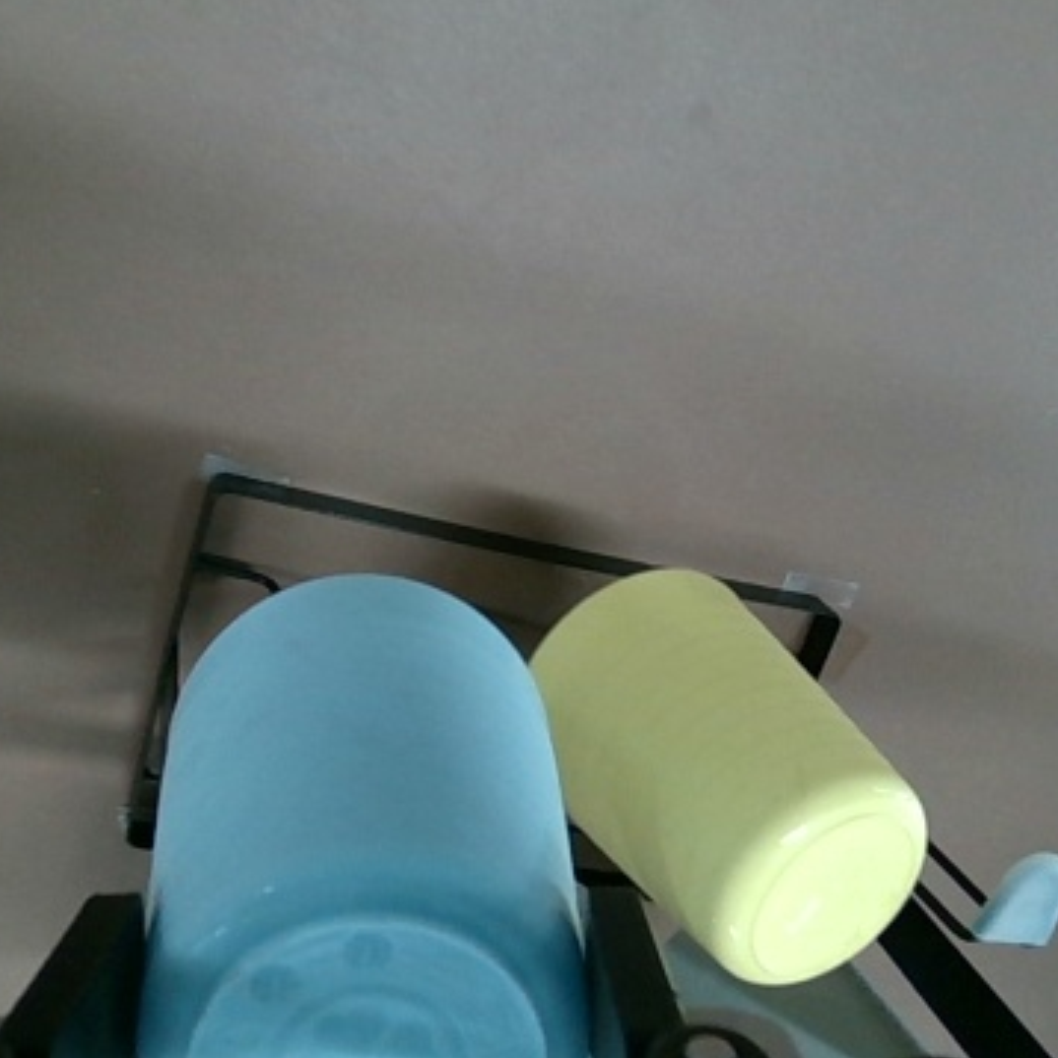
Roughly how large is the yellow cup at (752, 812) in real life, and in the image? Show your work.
True size: about 10.5 cm
Edge pixels: (567, 614), (870, 937)
Apparent size = sqrt((870 - 567)^2 + (937 - 614)^2) = 443 px
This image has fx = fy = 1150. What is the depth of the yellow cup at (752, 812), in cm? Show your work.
Depth = focal length * true size / apparent size = 1150 * 10.5 / 443 = 27.3 cm
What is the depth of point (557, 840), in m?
0.158
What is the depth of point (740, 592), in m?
0.411
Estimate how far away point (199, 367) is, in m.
0.338
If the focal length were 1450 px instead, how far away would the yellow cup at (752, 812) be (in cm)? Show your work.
Depth = focal length * true size / apparent size = 1450 * 10.5 / 443 = 34.4 cm
